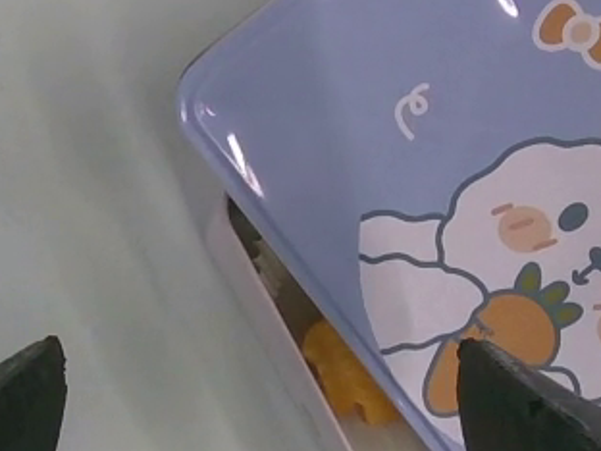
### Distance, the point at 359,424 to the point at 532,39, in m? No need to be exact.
0.11 m

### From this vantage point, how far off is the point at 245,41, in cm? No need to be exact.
16 cm

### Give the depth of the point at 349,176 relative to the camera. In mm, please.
168 mm

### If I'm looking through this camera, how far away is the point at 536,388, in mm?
113 mm

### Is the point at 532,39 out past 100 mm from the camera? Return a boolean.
true

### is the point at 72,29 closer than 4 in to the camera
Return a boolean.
false

